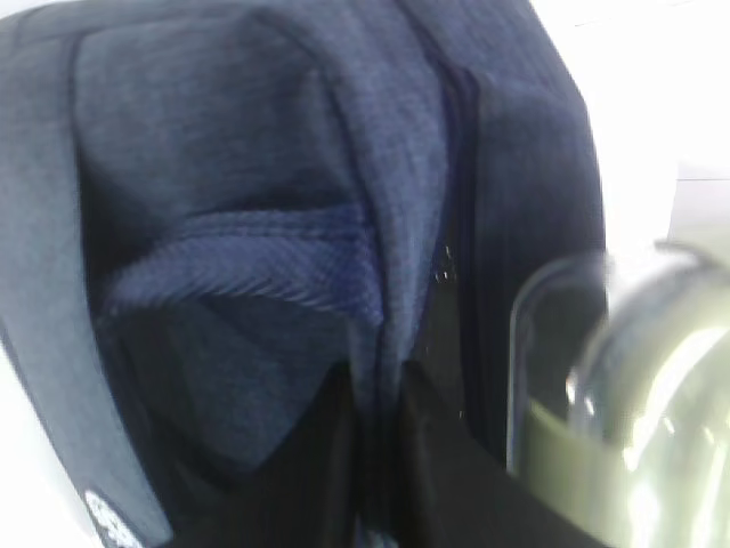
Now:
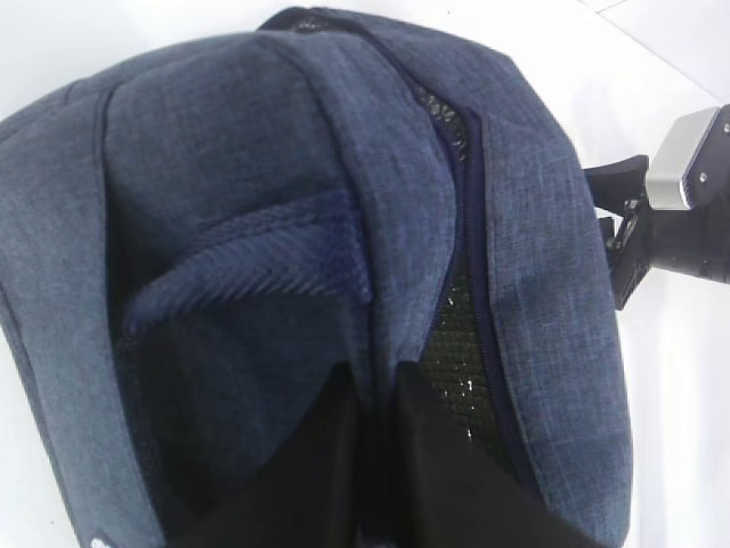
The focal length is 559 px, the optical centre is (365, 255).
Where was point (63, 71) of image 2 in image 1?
out of view
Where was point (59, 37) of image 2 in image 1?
out of view
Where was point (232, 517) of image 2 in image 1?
on the gripper
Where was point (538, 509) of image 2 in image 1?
on the gripper
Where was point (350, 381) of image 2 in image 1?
on the gripper
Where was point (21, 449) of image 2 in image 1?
out of view
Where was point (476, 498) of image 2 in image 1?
on the gripper
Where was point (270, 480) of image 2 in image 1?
on the gripper
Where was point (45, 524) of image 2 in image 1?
out of view
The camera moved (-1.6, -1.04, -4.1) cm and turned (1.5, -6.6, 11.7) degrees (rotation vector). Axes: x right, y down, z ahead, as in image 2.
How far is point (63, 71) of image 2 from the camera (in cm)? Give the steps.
Same point in image 1: out of view, so can't triangulate
Estimated depth ≈ 25.4 cm
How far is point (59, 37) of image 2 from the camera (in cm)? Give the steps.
Same point in image 1: out of view, so can't triangulate
Estimated depth ≈ 25.4 cm
